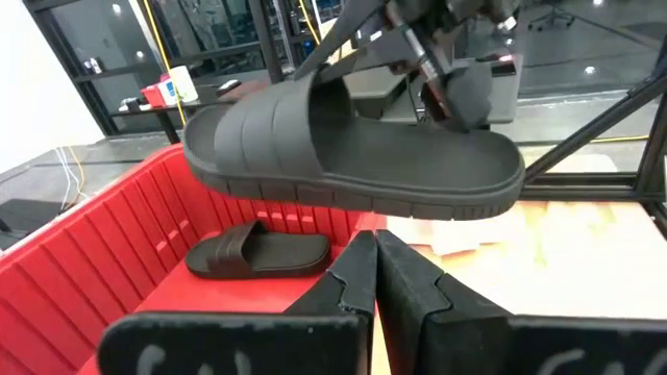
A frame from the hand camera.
[request] With axes x forward, y right, z down, give the vector in centimetres that goes from the camera to the black slide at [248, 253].
[reply] (62.8, -16.4, 11.7)
